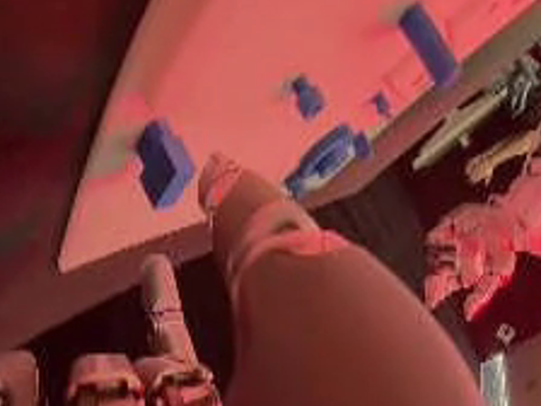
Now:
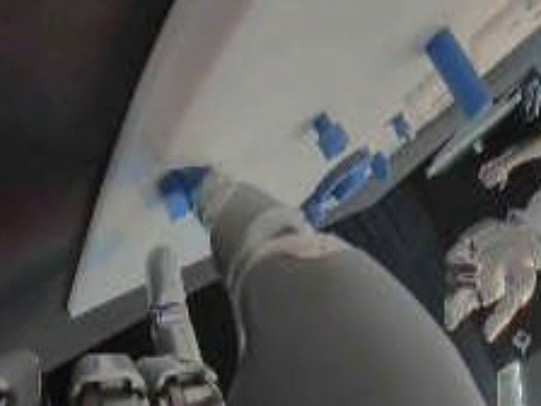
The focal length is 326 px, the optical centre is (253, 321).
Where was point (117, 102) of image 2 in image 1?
[108, 67]
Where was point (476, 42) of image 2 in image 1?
[453, 25]
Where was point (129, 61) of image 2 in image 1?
[120, 29]
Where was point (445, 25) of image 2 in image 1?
out of view
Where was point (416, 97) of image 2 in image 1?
[395, 77]
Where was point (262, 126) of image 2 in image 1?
[241, 93]
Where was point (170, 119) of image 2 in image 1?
[156, 80]
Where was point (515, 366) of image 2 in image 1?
[498, 358]
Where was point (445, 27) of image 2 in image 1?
[417, 1]
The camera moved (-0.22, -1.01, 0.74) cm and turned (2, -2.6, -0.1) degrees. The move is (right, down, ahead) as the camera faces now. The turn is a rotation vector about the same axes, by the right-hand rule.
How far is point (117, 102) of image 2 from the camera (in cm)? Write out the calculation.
In image 1: (108, 67)
Lens distortion: too large to triangulate
Depth by eye ≈ 8.1 cm
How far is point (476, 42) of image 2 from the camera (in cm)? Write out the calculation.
In image 1: (453, 25)
Lens distortion: too large to triangulate
Depth by eye ≈ 17.4 cm
